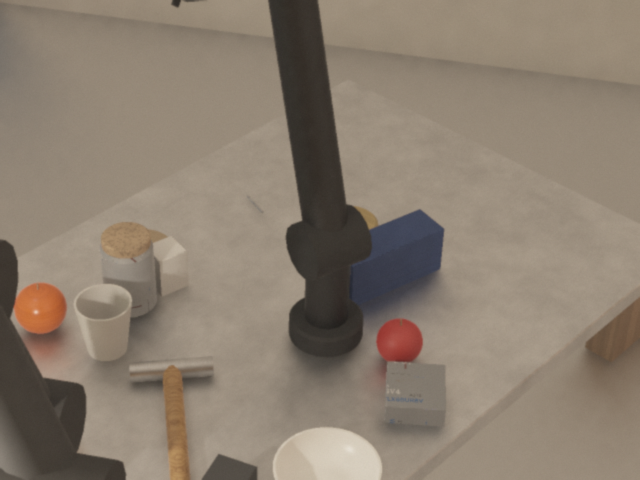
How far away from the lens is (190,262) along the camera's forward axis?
1.97 meters

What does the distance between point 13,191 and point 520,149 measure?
55.64 inches

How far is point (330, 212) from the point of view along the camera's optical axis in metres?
1.71

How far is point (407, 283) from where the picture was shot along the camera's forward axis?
194.5 centimetres

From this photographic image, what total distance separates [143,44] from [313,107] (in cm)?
266.5

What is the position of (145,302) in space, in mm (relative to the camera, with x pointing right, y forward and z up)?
(-243, 1861, -87)

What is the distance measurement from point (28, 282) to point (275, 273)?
0.36m

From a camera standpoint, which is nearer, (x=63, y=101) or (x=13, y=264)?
(x=13, y=264)

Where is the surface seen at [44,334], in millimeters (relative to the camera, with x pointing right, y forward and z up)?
(-380, 1842, -130)

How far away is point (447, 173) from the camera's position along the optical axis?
2171 millimetres

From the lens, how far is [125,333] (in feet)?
5.87

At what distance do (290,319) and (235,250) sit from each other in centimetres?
21.3

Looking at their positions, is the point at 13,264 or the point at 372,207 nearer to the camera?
the point at 13,264

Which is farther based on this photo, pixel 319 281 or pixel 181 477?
pixel 319 281

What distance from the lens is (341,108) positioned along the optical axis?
232.1 centimetres

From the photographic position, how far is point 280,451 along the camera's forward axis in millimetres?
1630

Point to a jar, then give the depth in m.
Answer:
(130,263), 1.807 m

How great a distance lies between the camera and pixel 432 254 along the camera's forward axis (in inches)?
76.50

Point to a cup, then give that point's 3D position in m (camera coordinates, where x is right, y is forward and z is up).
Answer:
(104, 320), at (-0.282, 1.744, -0.105)
